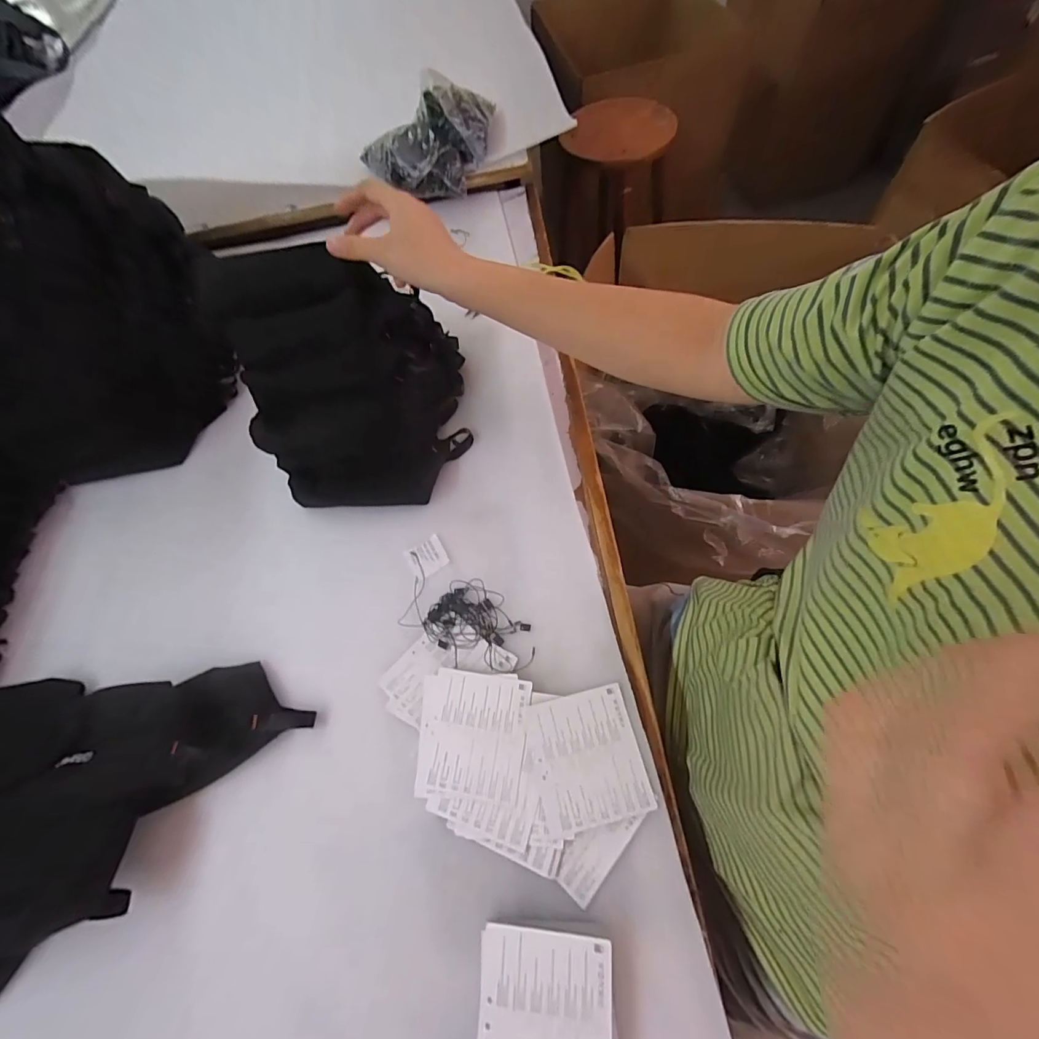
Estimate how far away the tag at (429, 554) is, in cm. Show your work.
Edges: (410, 569), (444, 548)
True size ≈ 4.4 cm
Size in the image = √((444 − 410)² + (569 − 548)²) = 40 px
Focal length ≈ 460 px
Distance = focal length × true size / size in the image = 460 × 4.4 / 40 = 50.6 cm
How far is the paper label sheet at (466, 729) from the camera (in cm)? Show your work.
Edges: (478, 673), (466, 797)
True size ≈ 11.1 cm
Size in the image = √((478 − 466)² + (797 − 673)²) = 125 px
Distance = focal length × true size / size in the image = 460 × 11.1 / 125 = 40.8 cm
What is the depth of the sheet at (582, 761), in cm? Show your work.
Edges: (559, 697), (600, 827)
True size ≈ 11.7 cm
Size in the image = √((600 − 559)² + (827 − 697)²) = 136 px
Distance = focal length × true size / size in the image = 460 × 11.7 / 136 = 39.6 cm
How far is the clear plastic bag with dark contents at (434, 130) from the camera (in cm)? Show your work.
Edges: (463, 87), (402, 190)
True size ≈ 18.8 cm
Size in the image = √((463 − 402)² + (190 − 87)²) = 120 px
Distance = focal length × true size / size in the image = 460 × 18.8 / 120 = 72.1 cm
